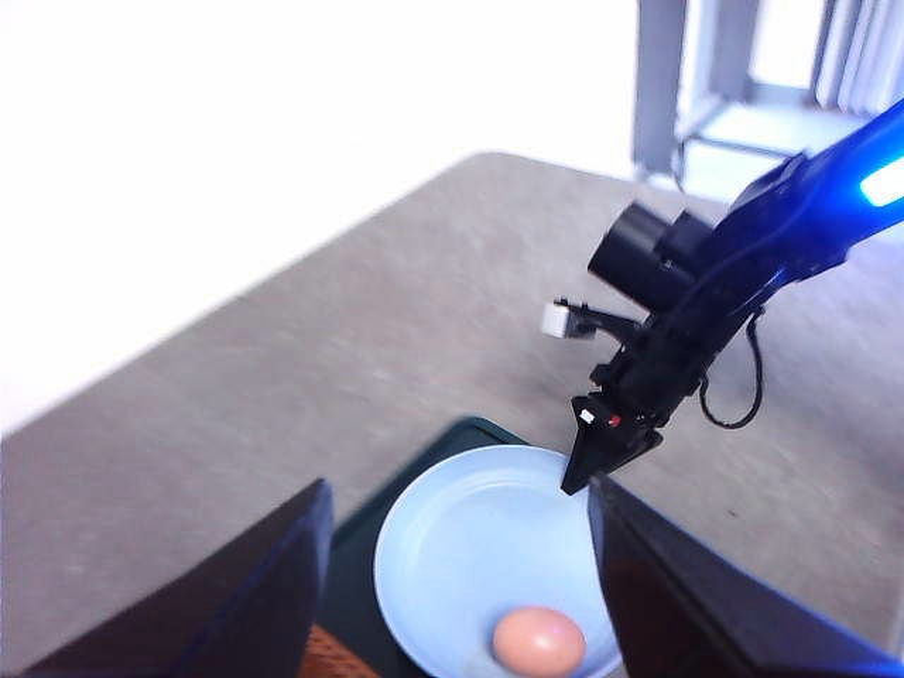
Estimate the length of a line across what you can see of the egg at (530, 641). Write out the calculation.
Physical span ≈ 6.2 cm
Edges: (493, 641), (585, 641)
Span in the image = 585 − 493 = 92 px
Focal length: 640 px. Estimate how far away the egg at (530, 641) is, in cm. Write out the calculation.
Distance from the camera = focal length × physical span ÷ span in the image = 640 × 6.2 ÷ 92 = 43.1 cm
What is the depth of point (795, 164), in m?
0.386
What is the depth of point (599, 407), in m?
0.496
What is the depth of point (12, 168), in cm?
62.0
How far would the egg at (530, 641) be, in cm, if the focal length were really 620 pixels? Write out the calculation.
Distance from the camera = focal length × physical span ÷ span in the image = 620 × 6.2 ÷ 92 = 41.8 cm
